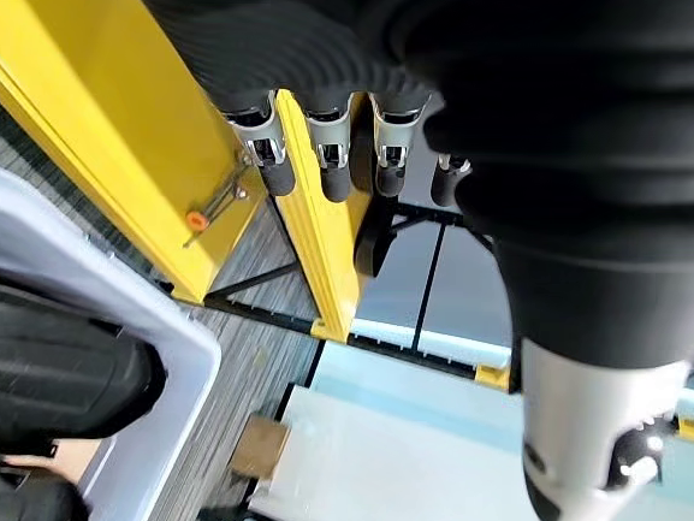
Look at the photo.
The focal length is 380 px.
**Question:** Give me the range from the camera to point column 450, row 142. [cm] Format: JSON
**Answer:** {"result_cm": 6}

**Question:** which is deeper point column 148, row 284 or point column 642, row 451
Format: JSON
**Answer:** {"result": "point column 148, row 284"}

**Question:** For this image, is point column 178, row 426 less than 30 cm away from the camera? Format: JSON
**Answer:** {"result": false}

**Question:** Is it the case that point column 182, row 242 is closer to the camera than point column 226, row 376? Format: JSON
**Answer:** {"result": true}

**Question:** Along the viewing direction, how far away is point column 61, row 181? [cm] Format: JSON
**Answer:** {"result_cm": 76}

